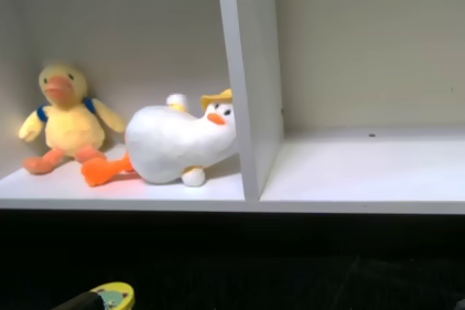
Suppose the frame gets spun around a half turn. Would the white goose plush then be to the left or right of the yellow plush duck?

left

If the white goose plush and the yellow plush duck were packed into a tray keeping their left-to-right order from the photo, which end would the white goose plush go in, left or right?

right

